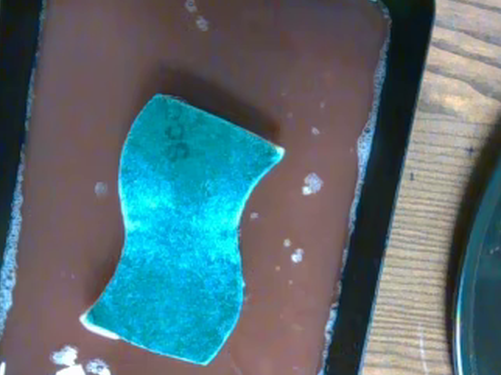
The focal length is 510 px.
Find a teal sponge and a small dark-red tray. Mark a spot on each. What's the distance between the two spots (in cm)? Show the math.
Teal sponge: at (181, 229), depth ~ 23.9 cm
Small dark-red tray: at (53, 142), depth ~ 24.8 cm
Offset across the image ~ 7.7 cm
Depth offset = 24.8 - 23.9 = 0.9 cm
Total distance = sqrt(offset across the image**2 + depth offset**2) = sqrt(7.7**2 + 0.9**2) = 7.8 cm
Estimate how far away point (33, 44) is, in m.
0.239
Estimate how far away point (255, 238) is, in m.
0.269
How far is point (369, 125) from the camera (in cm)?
27.0
